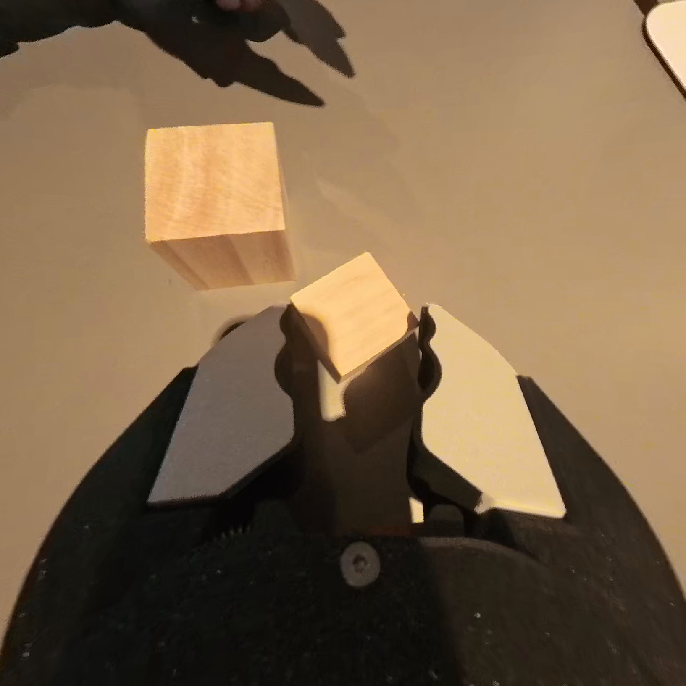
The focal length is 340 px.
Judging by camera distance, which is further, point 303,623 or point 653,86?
point 653,86

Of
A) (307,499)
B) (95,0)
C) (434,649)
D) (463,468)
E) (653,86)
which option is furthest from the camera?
(653,86)

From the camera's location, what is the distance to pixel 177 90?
198 millimetres

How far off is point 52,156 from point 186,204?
12.4 cm

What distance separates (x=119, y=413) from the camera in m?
0.16

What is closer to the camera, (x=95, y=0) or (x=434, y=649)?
(x=434, y=649)

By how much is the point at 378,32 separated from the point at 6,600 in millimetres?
352

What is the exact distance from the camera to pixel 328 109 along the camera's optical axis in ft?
0.66

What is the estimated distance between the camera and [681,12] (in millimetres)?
227

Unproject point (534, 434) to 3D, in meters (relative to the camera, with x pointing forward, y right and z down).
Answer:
(0.072, 0.041, 0.019)

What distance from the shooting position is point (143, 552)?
56mm

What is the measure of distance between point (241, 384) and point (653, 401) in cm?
20.7

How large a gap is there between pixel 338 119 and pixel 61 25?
0.574 feet

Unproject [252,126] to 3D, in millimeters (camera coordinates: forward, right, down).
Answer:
(137, -37, -90)

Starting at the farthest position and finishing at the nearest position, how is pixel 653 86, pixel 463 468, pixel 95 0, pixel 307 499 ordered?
1. pixel 653 86
2. pixel 95 0
3. pixel 307 499
4. pixel 463 468

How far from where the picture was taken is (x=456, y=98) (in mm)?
206

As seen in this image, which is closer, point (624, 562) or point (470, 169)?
point (624, 562)

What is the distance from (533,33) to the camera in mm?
220

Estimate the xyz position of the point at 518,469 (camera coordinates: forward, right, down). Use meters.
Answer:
(0.065, 0.034, 0.024)

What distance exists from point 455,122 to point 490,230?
0.250ft

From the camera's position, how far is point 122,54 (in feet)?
0.66

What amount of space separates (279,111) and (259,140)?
85 mm

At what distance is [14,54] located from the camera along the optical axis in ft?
0.65
